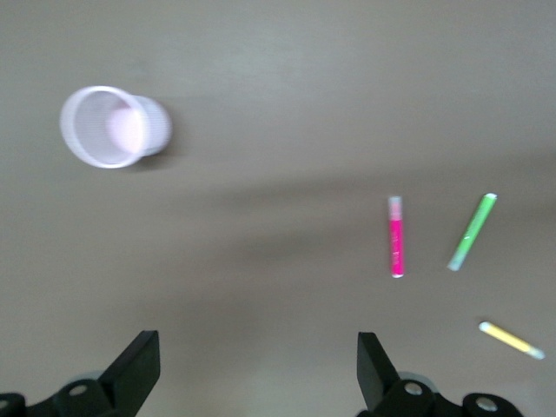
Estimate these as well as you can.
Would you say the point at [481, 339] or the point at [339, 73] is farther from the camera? the point at [481, 339]
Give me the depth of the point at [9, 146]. about 46.5 centimetres
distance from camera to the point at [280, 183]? about 49.6 centimetres
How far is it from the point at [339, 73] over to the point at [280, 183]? about 17.2 centimetres
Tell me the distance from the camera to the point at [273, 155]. about 48.4 centimetres
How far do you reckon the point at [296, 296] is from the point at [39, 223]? about 41.0 centimetres
